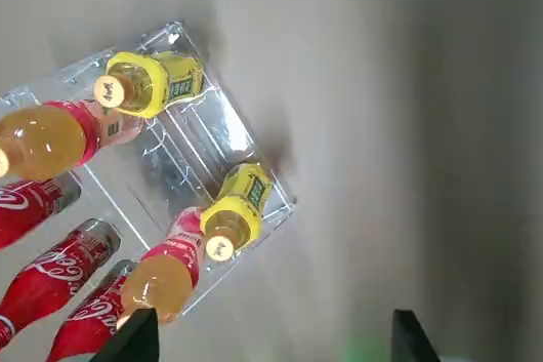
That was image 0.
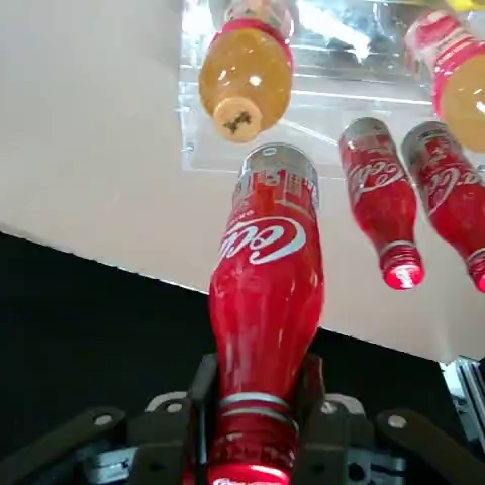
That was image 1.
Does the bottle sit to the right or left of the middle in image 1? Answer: right
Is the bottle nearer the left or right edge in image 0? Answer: left
